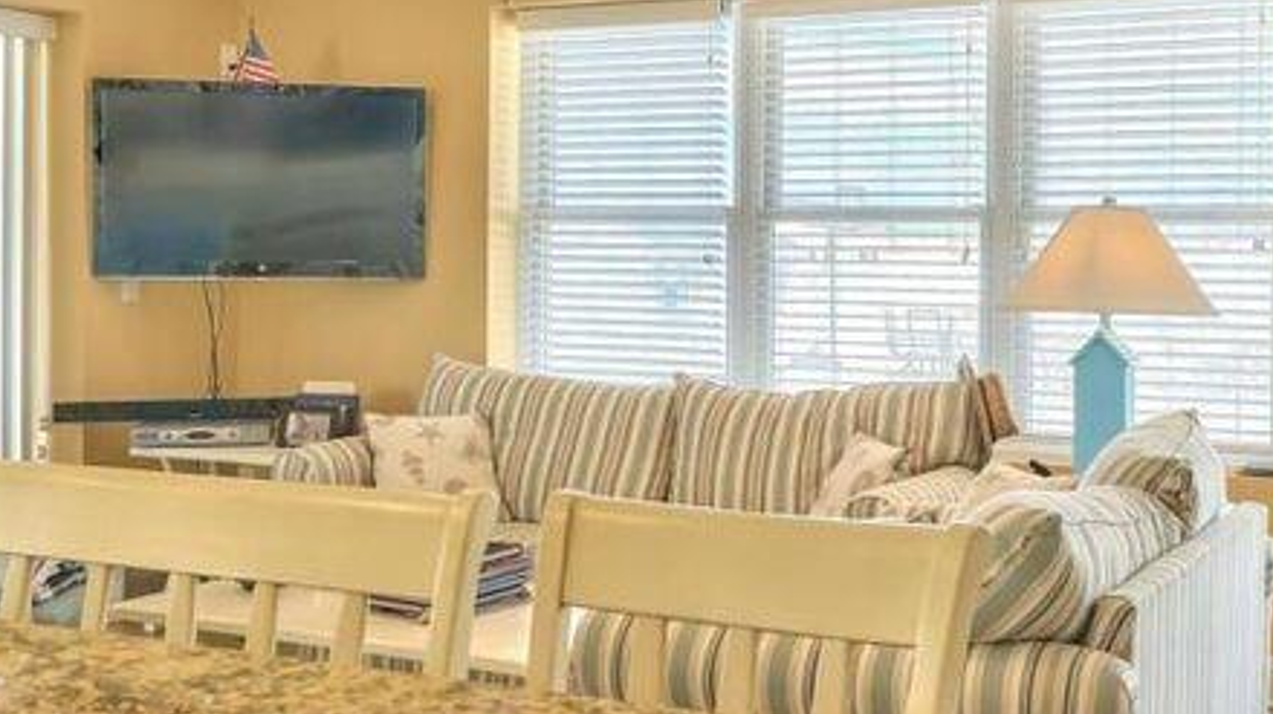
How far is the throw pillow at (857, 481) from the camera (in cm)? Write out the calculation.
Edge pixels: (882, 439), (828, 518)
Real span ~ 24.8 cm
Apparent span = sqrt((882 - 828)**2 + (518 - 439)**2) = 96 px
Focal length ~ 1650 px
Distance = focal length * real span / apparent span = 1650 * 24.8 / 96 = 426.2 cm
